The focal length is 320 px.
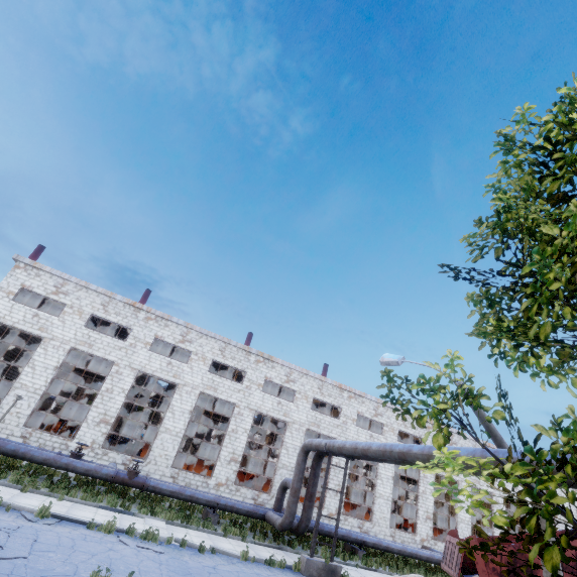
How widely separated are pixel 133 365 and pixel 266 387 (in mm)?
16522

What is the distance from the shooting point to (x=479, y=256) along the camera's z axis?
4770 millimetres

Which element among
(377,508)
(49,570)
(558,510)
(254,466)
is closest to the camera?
(558,510)

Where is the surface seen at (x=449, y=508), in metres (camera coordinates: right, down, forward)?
(22.30, 30.82, 43.67)

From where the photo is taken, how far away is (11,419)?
18584 millimetres

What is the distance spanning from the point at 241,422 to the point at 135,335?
1001 cm

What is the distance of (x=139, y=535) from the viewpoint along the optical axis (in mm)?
11526

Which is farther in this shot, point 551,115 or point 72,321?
point 72,321

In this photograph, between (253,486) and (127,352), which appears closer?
(127,352)

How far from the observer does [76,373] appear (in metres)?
35.2

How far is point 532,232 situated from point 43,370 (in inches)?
991

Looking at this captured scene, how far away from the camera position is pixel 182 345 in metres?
24.1

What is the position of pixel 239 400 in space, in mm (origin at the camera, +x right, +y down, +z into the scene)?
(-3756, 8680, 24215)

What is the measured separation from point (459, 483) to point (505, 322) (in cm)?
3268

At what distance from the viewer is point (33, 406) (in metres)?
19.2

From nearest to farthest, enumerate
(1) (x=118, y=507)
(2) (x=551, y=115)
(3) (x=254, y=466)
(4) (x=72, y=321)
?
(2) (x=551, y=115)
(1) (x=118, y=507)
(4) (x=72, y=321)
(3) (x=254, y=466)

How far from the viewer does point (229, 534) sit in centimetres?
1516

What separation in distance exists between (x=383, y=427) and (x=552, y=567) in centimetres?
2807

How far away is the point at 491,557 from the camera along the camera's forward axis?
41.6 feet

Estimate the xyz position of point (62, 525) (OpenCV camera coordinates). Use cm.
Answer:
(-759, 796, 1044)

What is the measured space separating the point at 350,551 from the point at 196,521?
975cm

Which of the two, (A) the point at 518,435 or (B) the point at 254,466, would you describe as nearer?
(A) the point at 518,435

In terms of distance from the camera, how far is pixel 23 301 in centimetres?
2434
